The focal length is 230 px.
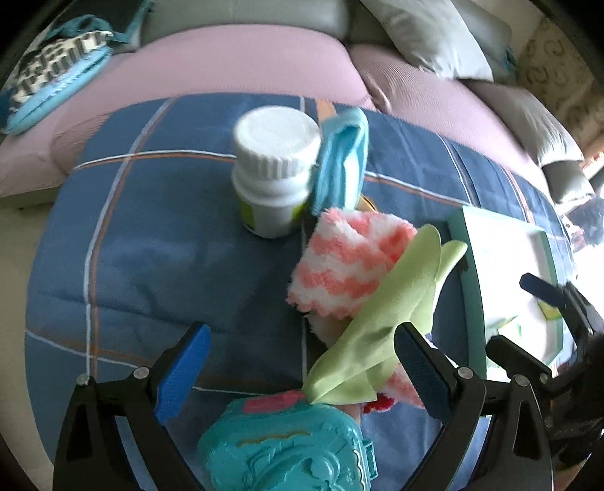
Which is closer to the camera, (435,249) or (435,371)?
(435,371)

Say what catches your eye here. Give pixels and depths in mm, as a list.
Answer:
- pink-and-white fluffy striped cloth [347, 264]: 110 mm
- light blue face mask [344, 158]: 132 mm
- blue plaid blanket [158, 234]: 172 mm
- white screw-cap plastic bottle [276, 170]: 116 mm
- teal plastic toy case [287, 449]: 76 mm

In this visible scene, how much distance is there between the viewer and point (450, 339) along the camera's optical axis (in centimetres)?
18.5

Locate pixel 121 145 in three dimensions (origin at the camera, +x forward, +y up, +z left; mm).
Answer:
(197, 142, 223)

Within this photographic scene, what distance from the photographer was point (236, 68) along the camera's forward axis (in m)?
0.30

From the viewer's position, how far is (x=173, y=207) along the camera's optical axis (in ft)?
0.60

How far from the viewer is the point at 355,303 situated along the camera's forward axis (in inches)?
4.32

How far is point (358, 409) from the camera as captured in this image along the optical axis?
0.507 ft

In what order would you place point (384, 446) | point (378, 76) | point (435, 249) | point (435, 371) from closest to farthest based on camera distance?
point (435, 371), point (435, 249), point (384, 446), point (378, 76)

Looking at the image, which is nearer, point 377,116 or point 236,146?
point 236,146

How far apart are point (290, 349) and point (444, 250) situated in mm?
127

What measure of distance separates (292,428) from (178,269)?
144mm

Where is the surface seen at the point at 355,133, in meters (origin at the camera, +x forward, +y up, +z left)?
(0.118, 0.073, -0.031)

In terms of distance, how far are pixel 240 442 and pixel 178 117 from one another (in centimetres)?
33.0

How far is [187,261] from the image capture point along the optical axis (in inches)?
6.76

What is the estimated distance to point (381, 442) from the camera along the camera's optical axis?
0.14 meters

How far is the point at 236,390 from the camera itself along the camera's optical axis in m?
0.15

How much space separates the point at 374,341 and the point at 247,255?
12.0cm
